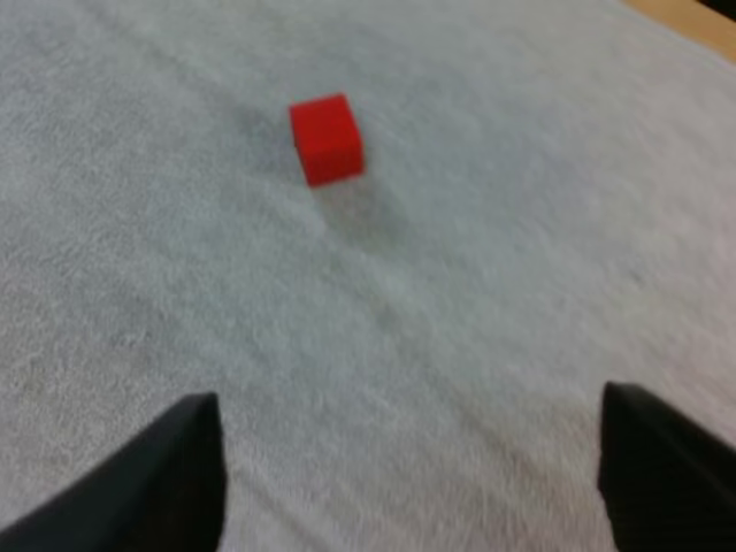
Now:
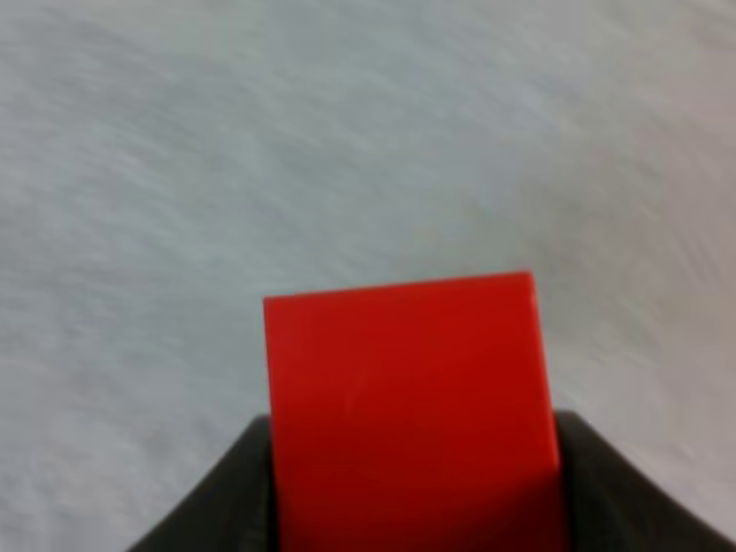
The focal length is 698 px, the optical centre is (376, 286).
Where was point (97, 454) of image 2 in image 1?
[332, 326]
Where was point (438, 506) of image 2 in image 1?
out of view
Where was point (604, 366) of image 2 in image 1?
[719, 349]
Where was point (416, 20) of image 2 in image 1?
[609, 101]
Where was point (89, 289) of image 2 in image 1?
[350, 216]
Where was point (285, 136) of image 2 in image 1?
[507, 151]
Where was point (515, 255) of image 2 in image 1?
[661, 261]
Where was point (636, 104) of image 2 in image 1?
out of view
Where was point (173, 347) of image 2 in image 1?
[402, 267]
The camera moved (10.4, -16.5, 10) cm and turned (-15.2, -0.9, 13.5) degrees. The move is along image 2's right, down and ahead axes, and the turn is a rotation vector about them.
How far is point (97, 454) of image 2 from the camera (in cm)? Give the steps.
Match in image 1: (332, 326)
Lens distortion: small
Without the rotation = (332, 326) rotated by (15.2, 0.9, -13.5) degrees = (331, 149)
Disparity in y = 149 - 454 = -305 px
Pixels from centre = 149 - 286 = -137 px
Depth = (focal length · move down - pixels from centre · move ahead) / disparity = (698 · (-16.5) - (-137) · 10) / (-305) = (-11517 - (-1370)) / (-305) = -10147 / (-305) = 33.3 cm
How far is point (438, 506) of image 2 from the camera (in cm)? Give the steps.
Match in image 1: out of view, so can't triangulate
Depth ≈ 10.6 cm
